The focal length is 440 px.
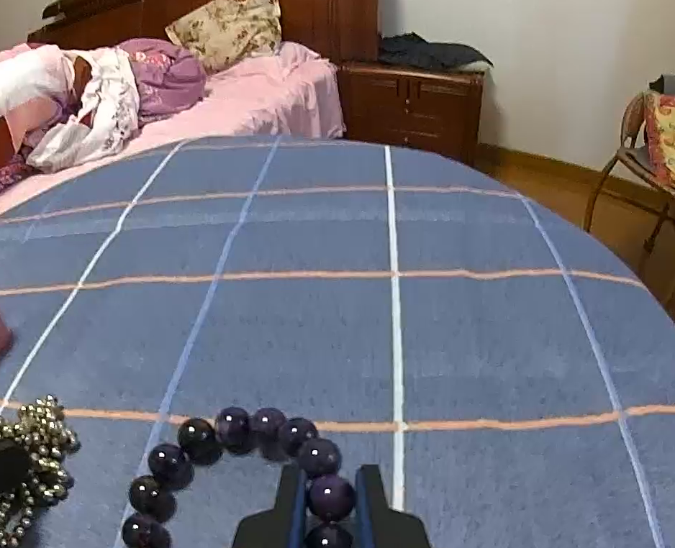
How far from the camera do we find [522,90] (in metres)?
1.720

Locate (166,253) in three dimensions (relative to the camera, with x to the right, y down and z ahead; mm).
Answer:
(-100, -15, 249)

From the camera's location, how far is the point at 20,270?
253 millimetres

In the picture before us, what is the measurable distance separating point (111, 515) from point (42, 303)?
6.17 inches

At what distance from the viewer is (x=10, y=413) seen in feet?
0.516

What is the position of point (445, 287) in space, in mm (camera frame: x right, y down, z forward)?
(53, 5, 212)

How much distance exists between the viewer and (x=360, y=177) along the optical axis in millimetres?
310

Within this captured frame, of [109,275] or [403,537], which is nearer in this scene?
[403,537]

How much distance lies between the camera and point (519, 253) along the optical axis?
0.231 m

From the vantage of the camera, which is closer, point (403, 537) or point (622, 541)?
point (403, 537)

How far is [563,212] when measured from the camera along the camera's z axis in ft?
5.177

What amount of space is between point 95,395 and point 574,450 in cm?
19.8

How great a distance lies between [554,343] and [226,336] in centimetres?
14.7

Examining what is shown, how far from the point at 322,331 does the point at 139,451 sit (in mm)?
93

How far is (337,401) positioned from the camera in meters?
0.163

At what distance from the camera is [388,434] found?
0.490 ft

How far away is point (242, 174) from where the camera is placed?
324mm

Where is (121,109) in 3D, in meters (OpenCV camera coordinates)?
(-0.515, -0.431, 0.947)

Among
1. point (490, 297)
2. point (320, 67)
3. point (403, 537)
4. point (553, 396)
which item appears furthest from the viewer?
point (320, 67)

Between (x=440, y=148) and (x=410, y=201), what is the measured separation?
1.424 m

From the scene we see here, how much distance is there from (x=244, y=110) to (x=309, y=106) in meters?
0.307

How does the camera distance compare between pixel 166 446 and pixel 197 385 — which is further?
pixel 197 385

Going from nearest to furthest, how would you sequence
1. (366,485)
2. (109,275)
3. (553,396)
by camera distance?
(366,485), (553,396), (109,275)
